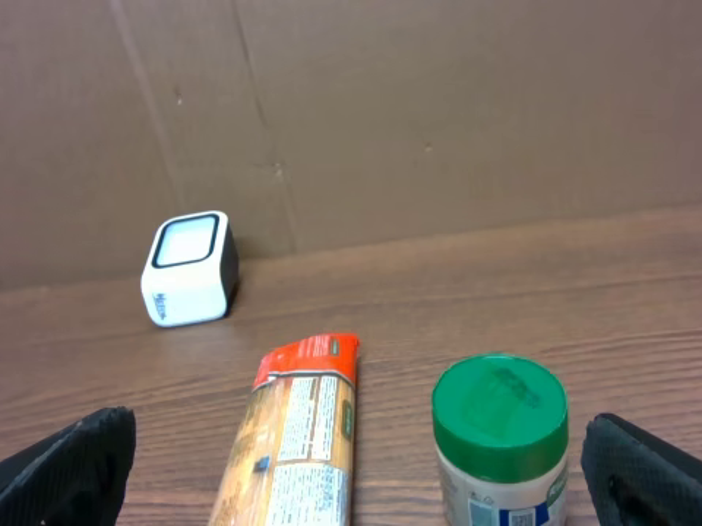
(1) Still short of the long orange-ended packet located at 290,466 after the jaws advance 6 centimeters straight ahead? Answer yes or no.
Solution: yes
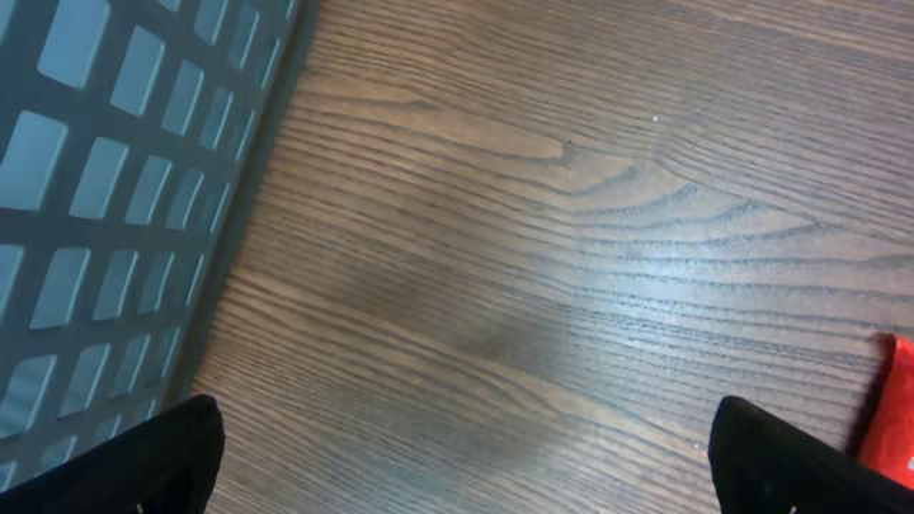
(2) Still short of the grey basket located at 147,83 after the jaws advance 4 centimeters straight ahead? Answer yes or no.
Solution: yes
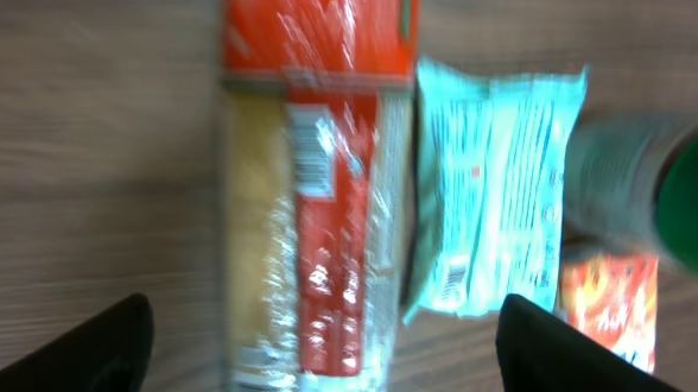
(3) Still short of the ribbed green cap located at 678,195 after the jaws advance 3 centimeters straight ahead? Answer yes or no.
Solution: yes
